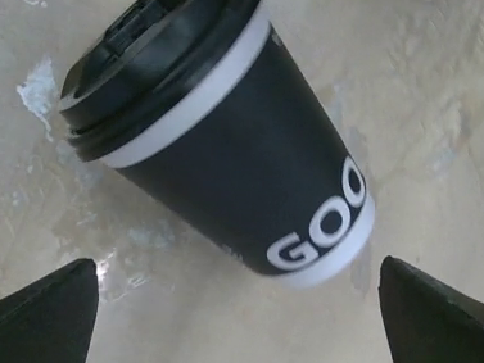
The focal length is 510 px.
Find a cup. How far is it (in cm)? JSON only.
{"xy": [193, 99], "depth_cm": 15.4}
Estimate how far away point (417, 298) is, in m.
0.118
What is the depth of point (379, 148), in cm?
27.2
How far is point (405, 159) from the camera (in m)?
0.278
